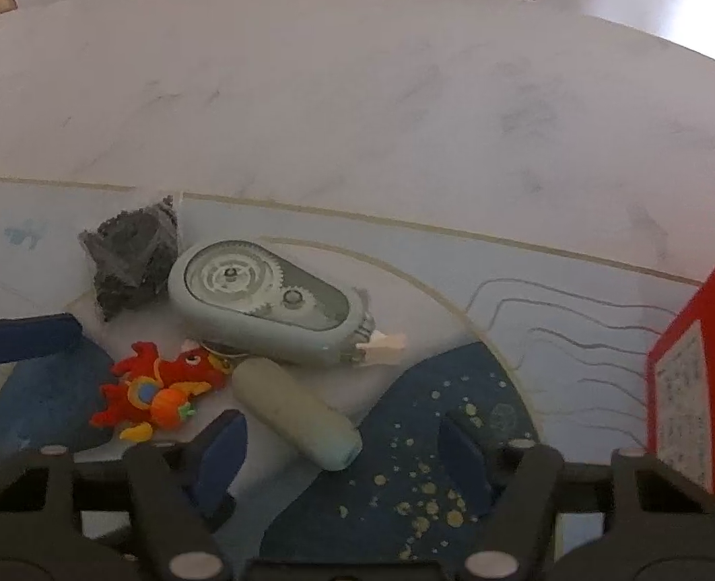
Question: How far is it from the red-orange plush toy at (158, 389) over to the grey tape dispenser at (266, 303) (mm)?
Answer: about 53 mm

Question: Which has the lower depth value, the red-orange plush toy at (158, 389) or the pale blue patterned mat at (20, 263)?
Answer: the red-orange plush toy

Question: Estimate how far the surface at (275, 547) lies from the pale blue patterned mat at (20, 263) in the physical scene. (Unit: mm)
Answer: about 203 mm

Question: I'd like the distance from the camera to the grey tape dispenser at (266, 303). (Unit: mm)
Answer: about 189 mm

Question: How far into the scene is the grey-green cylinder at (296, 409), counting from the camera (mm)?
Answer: about 164 mm

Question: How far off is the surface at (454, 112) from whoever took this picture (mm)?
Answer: about 281 mm

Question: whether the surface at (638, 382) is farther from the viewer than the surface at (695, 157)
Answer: no

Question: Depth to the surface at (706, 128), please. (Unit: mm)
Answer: about 282 mm

